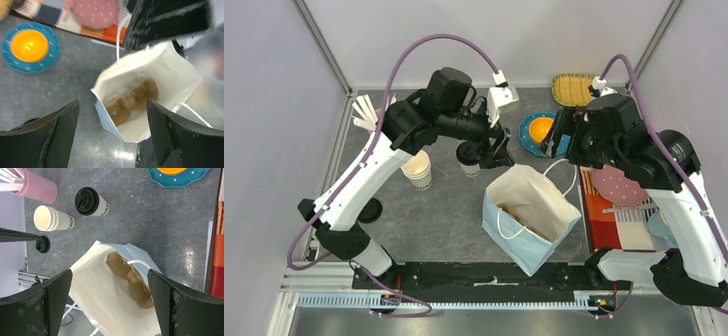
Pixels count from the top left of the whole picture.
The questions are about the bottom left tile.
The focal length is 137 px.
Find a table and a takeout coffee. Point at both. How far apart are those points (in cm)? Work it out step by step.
Table: at (157, 224), depth ≈ 46.2 cm
Takeout coffee: at (91, 202), depth ≈ 42.2 cm
Offset across the image ≈ 22.5 cm
Depth offset = 46.2 - 42.2 = 4.0 cm
Straight-line distance = √(offset across the image² + depth offset²) = √(22.5² + 4.0²) = 22.9 cm
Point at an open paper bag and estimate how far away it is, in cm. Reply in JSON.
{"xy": [101, 298], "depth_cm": 37.1}
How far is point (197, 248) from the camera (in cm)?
41.9
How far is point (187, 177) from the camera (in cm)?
40.7
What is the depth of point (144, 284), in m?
0.47
